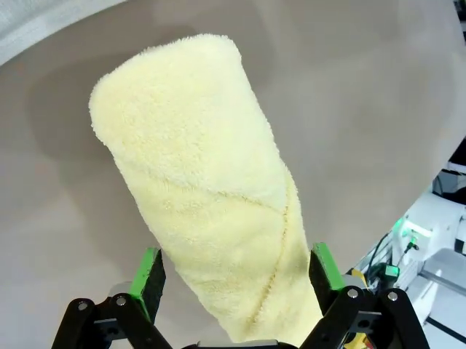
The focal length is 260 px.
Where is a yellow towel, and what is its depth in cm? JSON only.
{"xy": [212, 197], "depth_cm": 11.6}
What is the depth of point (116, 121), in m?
0.101
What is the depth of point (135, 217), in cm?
16.7
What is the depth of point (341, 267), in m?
0.265
